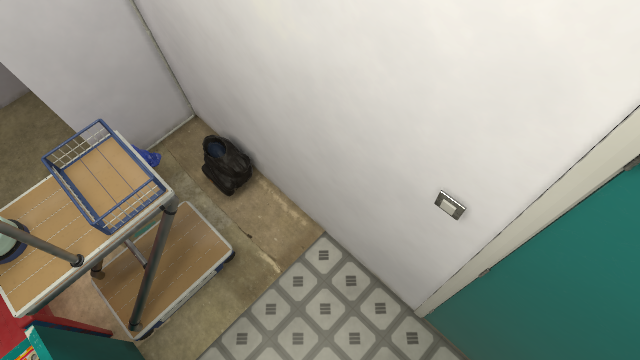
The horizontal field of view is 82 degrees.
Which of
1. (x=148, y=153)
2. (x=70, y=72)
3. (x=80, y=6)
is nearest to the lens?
(x=80, y=6)

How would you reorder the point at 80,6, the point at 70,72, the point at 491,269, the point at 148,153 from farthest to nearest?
the point at 148,153 → the point at 70,72 → the point at 80,6 → the point at 491,269

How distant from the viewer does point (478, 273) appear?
1.243 meters

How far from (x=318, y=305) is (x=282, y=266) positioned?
33.2 centimetres

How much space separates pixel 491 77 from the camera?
0.688 meters

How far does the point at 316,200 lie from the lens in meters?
2.104

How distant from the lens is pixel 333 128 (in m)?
1.318

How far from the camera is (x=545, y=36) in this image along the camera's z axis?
567 millimetres

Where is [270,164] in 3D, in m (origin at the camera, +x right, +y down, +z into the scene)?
(-0.311, -0.097, 2.311)

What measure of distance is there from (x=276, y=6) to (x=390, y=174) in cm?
62.8

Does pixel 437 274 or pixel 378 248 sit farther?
pixel 378 248

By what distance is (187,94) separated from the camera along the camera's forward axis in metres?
2.693

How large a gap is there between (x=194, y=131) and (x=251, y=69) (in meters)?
1.550

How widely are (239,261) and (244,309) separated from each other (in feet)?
0.990

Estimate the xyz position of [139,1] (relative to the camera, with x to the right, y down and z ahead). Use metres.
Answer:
(-0.980, -0.969, 1.997)

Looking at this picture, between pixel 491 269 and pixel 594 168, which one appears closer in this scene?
pixel 594 168

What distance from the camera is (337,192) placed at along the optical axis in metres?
1.750

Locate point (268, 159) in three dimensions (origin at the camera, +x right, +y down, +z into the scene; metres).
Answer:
(-0.317, -0.126, 2.265)

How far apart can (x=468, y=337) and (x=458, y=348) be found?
306 millimetres

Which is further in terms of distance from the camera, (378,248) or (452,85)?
(378,248)

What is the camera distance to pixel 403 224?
4.724 ft

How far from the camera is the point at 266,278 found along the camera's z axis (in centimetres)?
230.7

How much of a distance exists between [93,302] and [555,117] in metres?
2.604
